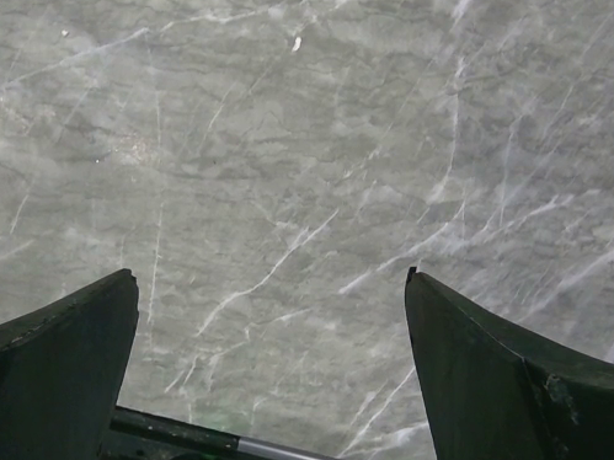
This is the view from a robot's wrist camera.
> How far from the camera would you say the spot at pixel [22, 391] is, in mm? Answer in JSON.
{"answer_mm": 84}
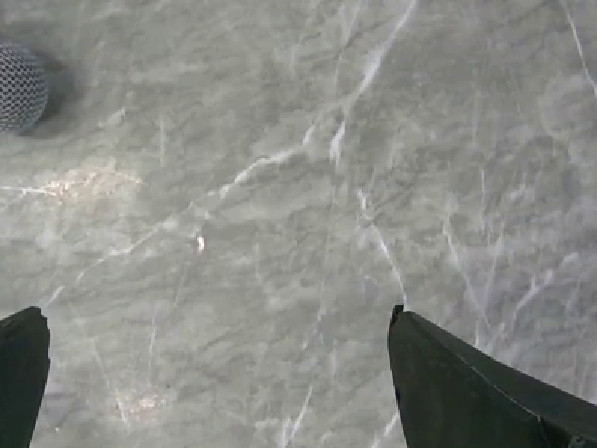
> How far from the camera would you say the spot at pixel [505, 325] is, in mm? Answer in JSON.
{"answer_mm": 328}
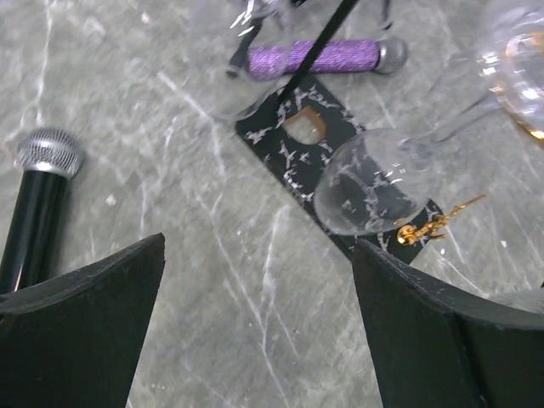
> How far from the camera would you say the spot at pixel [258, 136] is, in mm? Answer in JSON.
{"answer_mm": 389}
